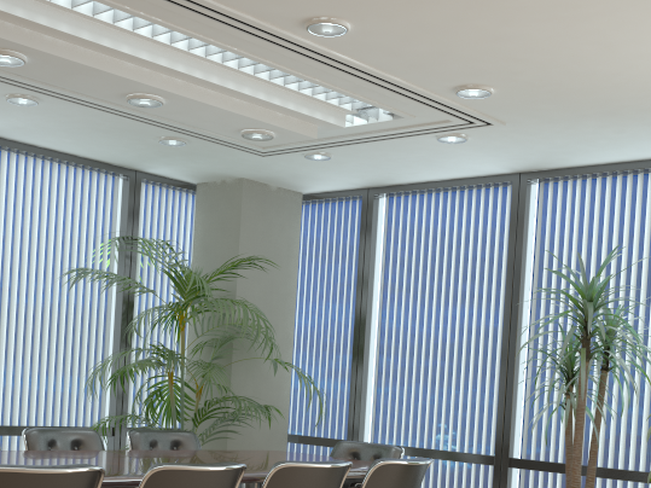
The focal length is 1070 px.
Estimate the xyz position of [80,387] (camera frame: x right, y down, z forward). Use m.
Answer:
(-2.10, 1.21, 8.96)

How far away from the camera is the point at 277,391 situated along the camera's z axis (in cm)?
975

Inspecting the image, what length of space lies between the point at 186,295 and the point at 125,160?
1260 mm

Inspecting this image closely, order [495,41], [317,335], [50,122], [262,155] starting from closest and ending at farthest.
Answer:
[495,41]
[50,122]
[262,155]
[317,335]

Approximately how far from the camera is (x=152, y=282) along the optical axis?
9.67m

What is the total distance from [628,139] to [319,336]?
11.9 ft

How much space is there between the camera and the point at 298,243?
33.0 feet

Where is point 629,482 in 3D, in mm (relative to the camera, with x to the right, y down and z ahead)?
(2249, 1759, 7840)

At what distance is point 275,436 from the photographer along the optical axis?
9704 millimetres

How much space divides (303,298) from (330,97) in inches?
144

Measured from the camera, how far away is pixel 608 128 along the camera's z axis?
722 centimetres

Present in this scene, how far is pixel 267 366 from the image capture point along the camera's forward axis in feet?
31.7

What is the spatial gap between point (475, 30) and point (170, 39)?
1625 mm

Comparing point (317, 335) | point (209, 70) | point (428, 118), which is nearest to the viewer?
point (209, 70)

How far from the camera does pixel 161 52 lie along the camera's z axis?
594 cm

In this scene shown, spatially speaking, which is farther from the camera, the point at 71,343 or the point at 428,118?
the point at 71,343

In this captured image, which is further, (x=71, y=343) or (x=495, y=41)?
(x=71, y=343)

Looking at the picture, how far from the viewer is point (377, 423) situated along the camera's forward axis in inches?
372

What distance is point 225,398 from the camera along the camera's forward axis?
8.26m

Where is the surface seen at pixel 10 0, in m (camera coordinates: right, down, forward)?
(-1.51, -1.15, 5.22)

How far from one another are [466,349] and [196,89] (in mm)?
3738

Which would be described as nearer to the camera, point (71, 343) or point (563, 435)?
point (563, 435)

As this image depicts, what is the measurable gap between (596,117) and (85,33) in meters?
3.25
